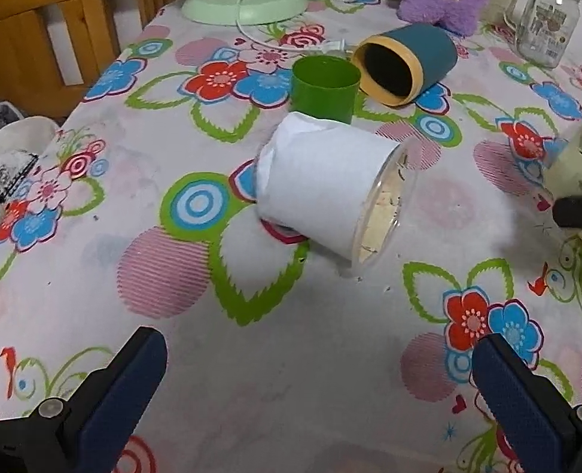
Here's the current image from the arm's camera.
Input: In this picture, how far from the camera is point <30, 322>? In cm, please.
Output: Around 17.6 cm.
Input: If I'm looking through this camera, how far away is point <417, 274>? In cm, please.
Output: Somewhere near 20.7 cm.
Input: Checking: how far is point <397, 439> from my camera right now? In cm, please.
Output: 15.3 cm or so.
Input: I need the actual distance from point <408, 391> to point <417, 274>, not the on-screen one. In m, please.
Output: roughly 0.071 m
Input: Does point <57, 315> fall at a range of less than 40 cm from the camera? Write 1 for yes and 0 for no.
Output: 1
